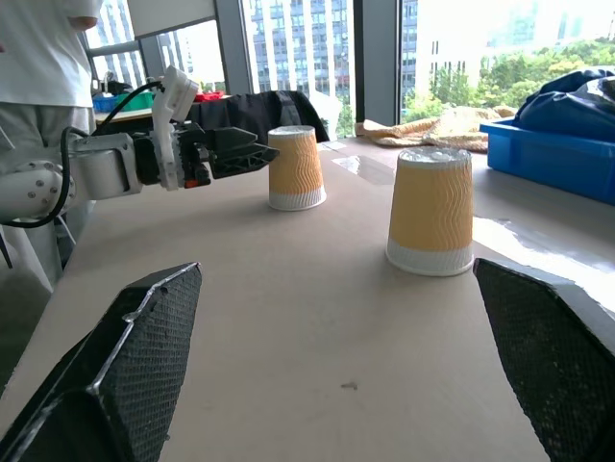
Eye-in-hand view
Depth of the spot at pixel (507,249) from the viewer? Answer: Maybe 12.5 in.
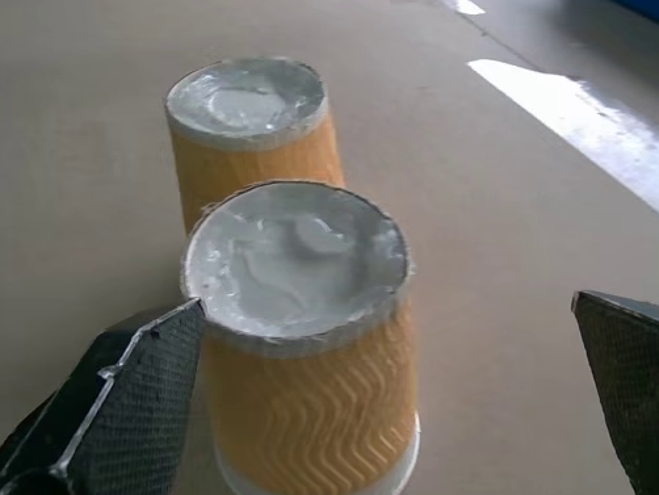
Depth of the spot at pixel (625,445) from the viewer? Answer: Maybe 3.2 in.
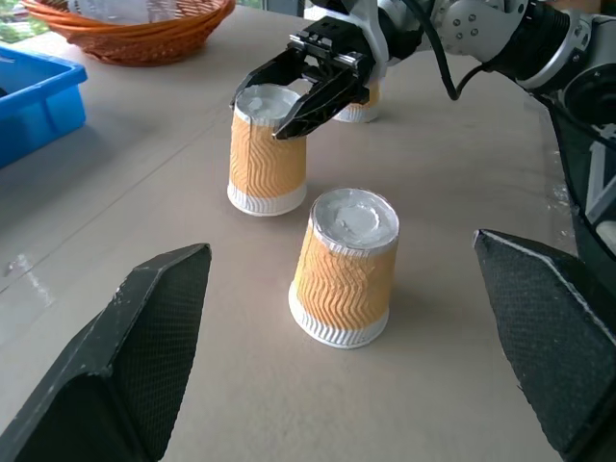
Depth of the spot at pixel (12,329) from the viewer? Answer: Maybe 9.7 in.
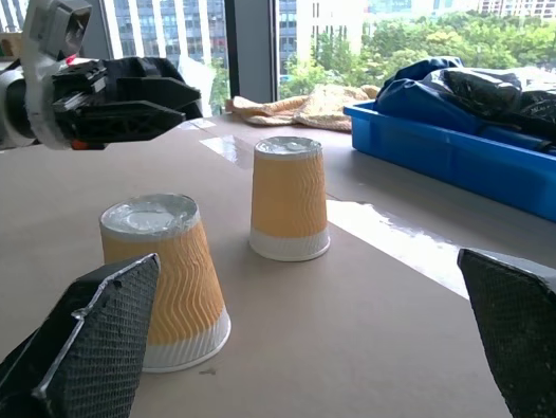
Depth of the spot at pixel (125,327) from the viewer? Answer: Maybe 3.1 in.
